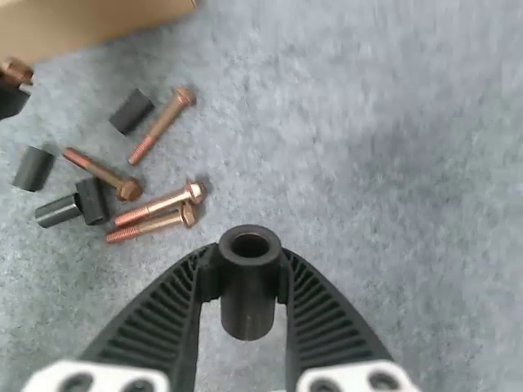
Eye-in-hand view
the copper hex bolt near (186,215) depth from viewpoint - 10.7 in
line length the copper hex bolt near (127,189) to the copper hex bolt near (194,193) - 2.1 in
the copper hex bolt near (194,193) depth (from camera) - 10.8 in
